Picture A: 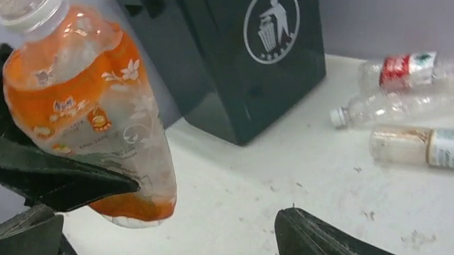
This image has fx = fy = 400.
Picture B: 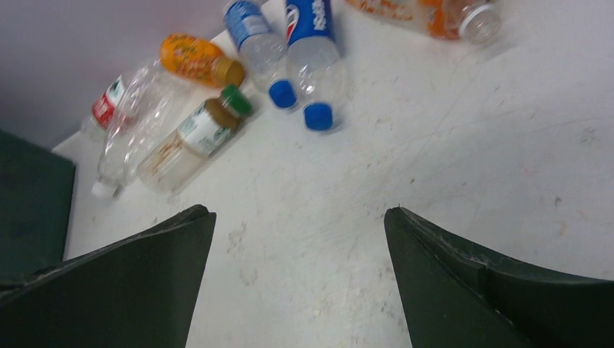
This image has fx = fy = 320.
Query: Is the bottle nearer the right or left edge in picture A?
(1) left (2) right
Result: 1
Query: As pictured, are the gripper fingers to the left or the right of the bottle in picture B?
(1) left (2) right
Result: 2
